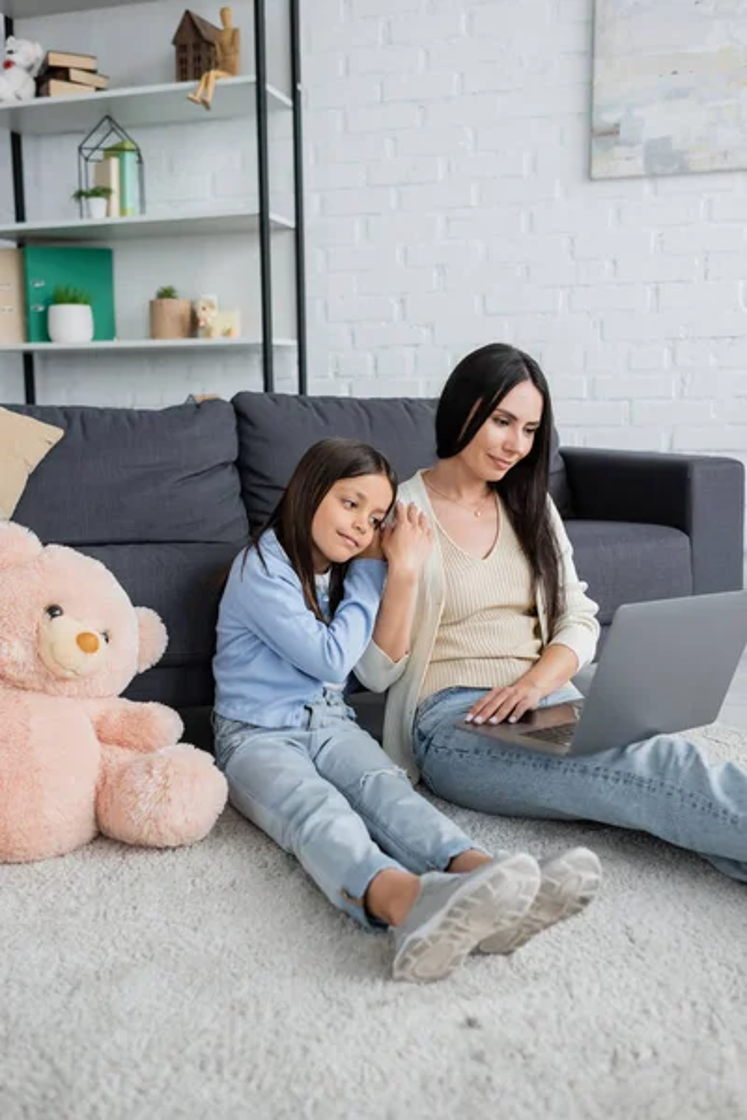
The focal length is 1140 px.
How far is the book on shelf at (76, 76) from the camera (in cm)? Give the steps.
Opposite edges: (39, 74), (107, 81)
Actual size ≈ 21.5 cm
Size in the image = √((107 - 39)² + (81 - 74)²) = 68 px
Distance = focal length × actual size / size in the image = 1140 × 21.5 / 68 = 360.4 cm
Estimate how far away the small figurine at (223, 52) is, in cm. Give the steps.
Opposite edges: (230, 8), (195, 103)
Actual size ≈ 30.9 cm
Size in the image = √((230 - 195)² + (103 - 8)²) = 101 px
Distance = focal length × actual size / size in the image = 1140 × 30.9 / 101 = 348.8 cm
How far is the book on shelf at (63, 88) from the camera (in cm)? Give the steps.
Opposite edges: (37, 88), (95, 88)
Actual size ≈ 17.7 cm
Size in the image = 95 - 37 = 58 px
Distance = focal length × actual size / size in the image = 1140 × 17.7 / 58 = 347.9 cm
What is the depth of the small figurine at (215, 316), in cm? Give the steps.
Opposite edges: (193, 317), (239, 317)
Actual size ≈ 14.8 cm
Size in the image = 239 - 193 = 46 px
Distance = focal length × actual size / size in the image = 1140 × 14.8 / 46 = 366.8 cm
